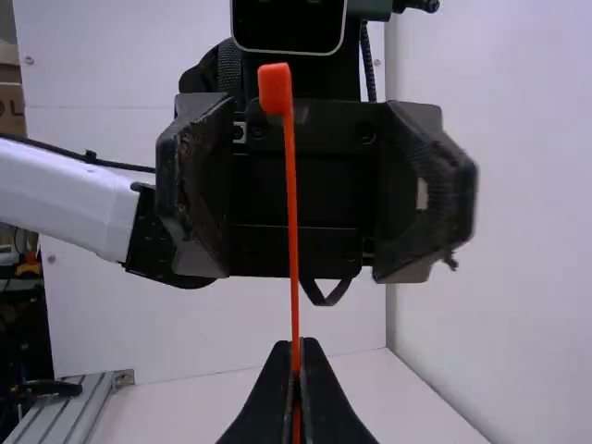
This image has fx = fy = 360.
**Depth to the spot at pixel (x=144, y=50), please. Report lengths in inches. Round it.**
29 in

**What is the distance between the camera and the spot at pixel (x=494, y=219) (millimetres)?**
610 mm

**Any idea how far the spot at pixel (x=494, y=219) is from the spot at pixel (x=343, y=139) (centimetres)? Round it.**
56 cm

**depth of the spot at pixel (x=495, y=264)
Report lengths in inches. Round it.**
24 in

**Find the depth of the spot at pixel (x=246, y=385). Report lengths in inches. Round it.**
31 in

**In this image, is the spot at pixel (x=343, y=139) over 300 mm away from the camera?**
no

